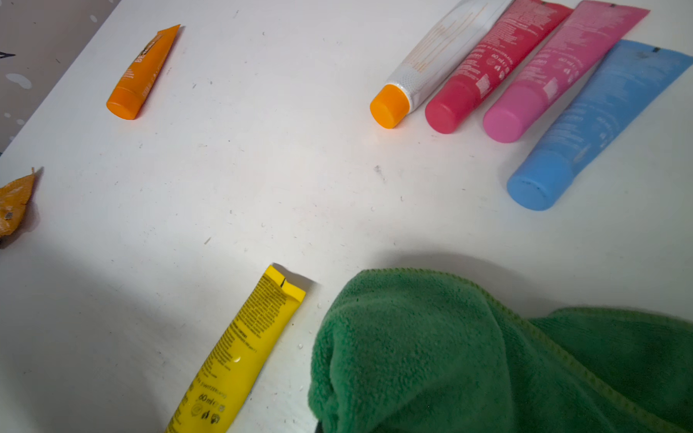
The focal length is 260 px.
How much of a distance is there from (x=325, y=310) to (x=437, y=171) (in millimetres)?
126

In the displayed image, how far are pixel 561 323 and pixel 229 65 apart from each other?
0.364 meters

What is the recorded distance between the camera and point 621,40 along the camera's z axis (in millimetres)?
197

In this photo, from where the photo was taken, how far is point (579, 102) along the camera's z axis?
17.2 centimetres

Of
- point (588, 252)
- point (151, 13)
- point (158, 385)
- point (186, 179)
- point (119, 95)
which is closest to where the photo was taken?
point (588, 252)

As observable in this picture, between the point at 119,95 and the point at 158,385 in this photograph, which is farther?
the point at 119,95

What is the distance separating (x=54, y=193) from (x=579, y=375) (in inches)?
19.80

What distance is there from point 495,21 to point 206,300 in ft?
1.062

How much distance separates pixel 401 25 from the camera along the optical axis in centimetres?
25.0

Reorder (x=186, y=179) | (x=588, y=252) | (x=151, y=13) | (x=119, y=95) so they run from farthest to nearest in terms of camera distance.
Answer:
(x=151, y=13) > (x=119, y=95) > (x=186, y=179) > (x=588, y=252)

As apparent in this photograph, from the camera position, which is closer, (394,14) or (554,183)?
(554,183)

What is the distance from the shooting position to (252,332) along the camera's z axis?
17.4cm

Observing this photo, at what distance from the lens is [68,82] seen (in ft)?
1.243

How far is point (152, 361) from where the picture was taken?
0.201 meters

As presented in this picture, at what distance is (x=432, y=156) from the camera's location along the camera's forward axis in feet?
0.659

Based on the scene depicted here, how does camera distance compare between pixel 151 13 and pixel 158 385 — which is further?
pixel 151 13

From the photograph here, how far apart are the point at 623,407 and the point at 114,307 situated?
1.135ft

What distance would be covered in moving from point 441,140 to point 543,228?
3.49 inches

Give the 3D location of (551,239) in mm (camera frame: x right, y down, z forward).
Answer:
(130, 13, 166)

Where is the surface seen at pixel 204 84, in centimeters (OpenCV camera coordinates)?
(-16.4, -14.2, 29.4)

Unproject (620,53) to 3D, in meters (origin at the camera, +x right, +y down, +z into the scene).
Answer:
(0.195, -0.108, 0.187)

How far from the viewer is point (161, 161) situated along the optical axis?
27.1 cm

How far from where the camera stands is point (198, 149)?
0.859 ft
